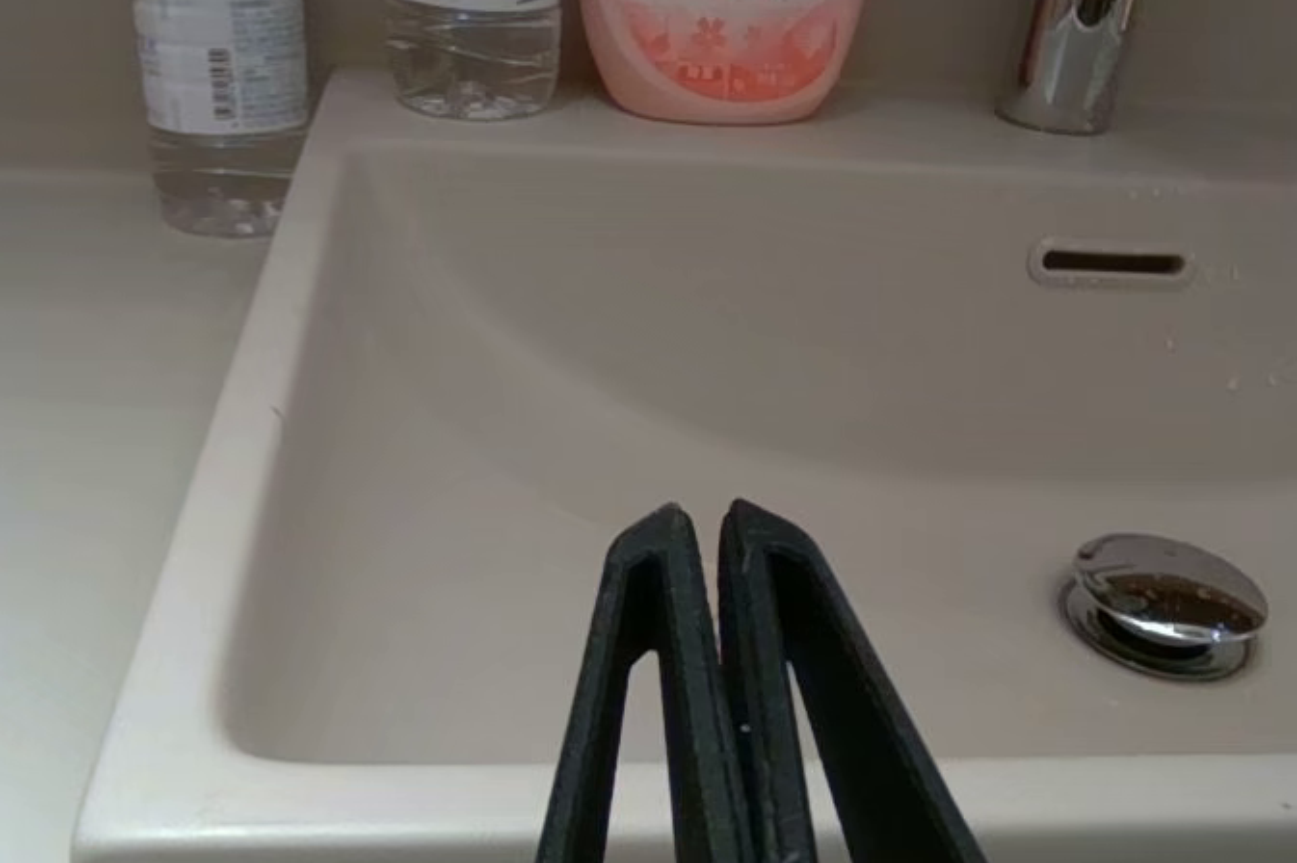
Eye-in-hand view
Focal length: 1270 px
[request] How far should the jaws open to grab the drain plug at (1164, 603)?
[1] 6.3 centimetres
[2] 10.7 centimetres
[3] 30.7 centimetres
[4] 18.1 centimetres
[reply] 1
